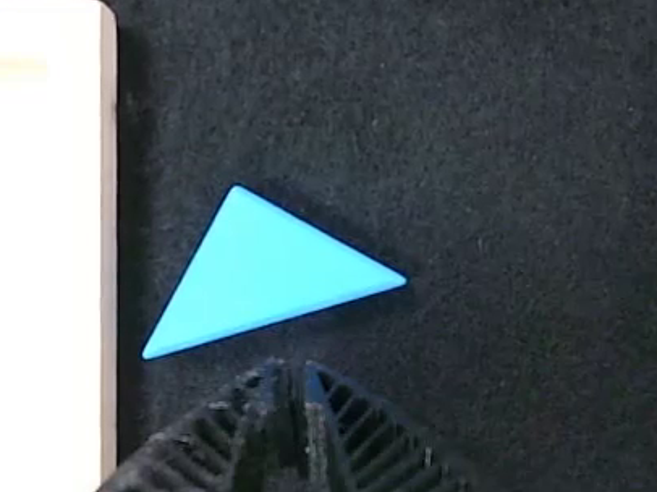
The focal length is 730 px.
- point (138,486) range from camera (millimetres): 99
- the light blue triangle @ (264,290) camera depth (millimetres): 126
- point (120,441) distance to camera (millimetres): 136
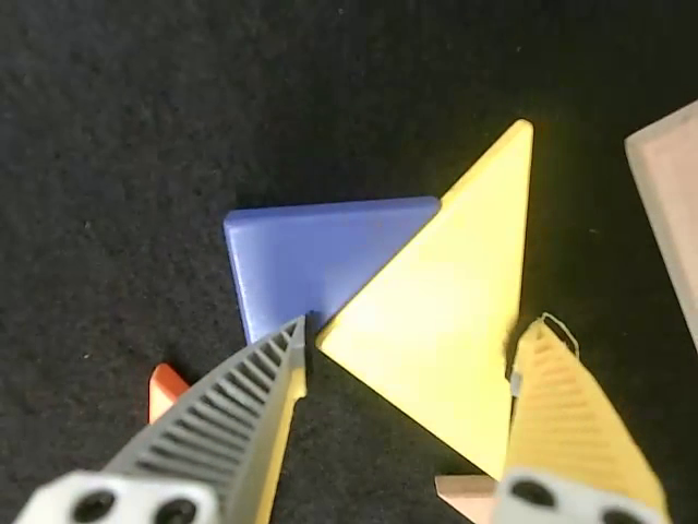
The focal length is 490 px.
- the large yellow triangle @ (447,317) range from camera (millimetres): 120
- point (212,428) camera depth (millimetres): 88
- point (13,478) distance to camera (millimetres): 155
